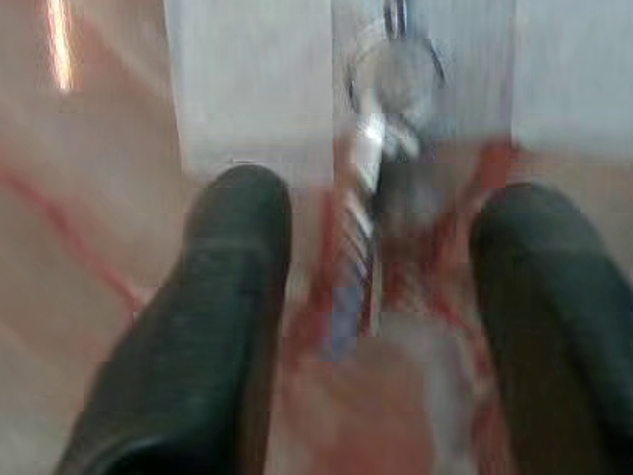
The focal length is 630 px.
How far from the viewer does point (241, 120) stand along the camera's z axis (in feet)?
0.404

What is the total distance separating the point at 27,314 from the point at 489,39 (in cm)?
13.1

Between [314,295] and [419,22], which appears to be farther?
[314,295]

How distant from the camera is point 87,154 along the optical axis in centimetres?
13.7

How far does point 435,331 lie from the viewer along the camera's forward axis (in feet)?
0.437

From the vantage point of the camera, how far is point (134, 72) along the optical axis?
12.5 cm

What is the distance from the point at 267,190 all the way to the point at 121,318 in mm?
70

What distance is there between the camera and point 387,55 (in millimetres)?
110

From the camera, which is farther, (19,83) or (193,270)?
(19,83)

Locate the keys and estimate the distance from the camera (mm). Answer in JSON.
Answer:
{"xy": [363, 213], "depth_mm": 123}

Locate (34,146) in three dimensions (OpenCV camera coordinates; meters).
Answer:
(-0.063, -0.020, 0.140)

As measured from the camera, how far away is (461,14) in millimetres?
104

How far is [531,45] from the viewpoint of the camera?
0.103m

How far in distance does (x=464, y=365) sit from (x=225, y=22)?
0.280ft

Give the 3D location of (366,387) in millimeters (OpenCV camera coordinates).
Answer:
(11, 34, 145)

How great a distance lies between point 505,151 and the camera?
0.112 metres

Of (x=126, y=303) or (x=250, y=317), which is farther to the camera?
(x=126, y=303)
